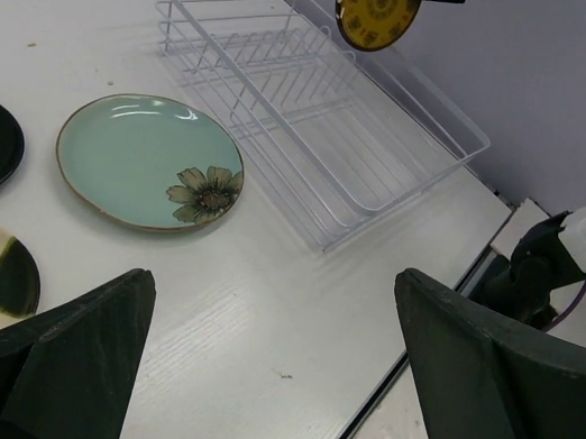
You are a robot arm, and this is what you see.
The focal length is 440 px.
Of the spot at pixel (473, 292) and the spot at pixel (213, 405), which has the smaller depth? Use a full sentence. The spot at pixel (473, 292) and the spot at pixel (213, 405) differ in depth, and the closer of them is the spot at pixel (213, 405).
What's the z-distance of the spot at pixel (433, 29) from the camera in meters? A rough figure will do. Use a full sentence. Measured from the camera, the spot at pixel (433, 29) is 0.78m away.
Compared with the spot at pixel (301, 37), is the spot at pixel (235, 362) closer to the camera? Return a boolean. True
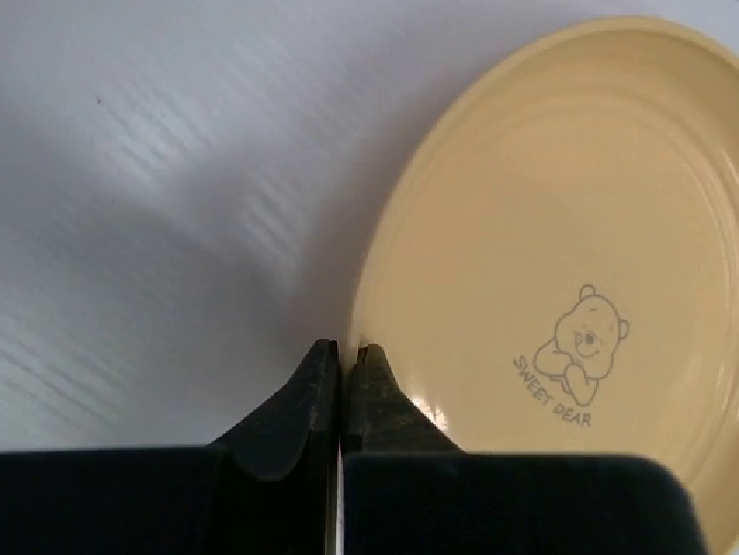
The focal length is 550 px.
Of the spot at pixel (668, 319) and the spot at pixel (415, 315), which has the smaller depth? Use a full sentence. The spot at pixel (668, 319) and the spot at pixel (415, 315) differ in depth, and the closer of them is the spot at pixel (415, 315).
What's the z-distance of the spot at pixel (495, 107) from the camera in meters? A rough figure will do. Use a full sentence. Measured from the camera, the spot at pixel (495, 107) is 0.15m away.
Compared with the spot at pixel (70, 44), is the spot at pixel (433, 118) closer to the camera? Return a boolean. False
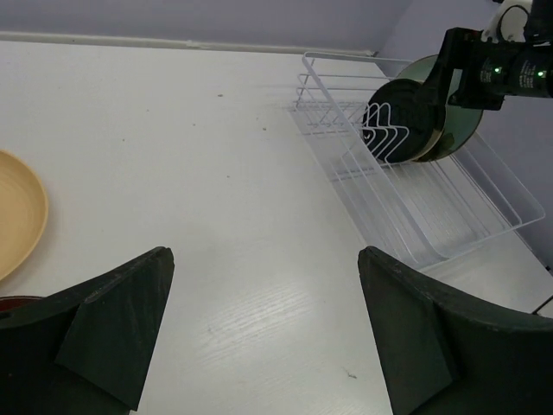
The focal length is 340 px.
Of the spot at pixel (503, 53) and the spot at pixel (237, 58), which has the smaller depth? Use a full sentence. The spot at pixel (503, 53) and the spot at pixel (237, 58) differ in depth, and the closer of them is the spot at pixel (503, 53).
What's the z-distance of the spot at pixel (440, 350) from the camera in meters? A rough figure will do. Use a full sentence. Measured from the camera, the spot at pixel (440, 350) is 0.08m away.
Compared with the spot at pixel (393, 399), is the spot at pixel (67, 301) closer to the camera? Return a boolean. True
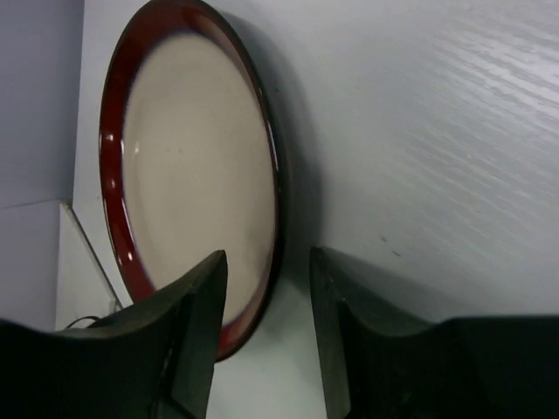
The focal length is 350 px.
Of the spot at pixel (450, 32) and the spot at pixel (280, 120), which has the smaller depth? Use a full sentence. The spot at pixel (450, 32) and the spot at pixel (280, 120) differ in depth, and the closer of them is the spot at pixel (450, 32).
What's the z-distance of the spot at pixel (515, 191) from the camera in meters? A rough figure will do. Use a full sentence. Measured from the camera, the spot at pixel (515, 191) is 0.09m away.
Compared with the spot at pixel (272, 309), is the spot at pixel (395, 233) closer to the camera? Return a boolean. True
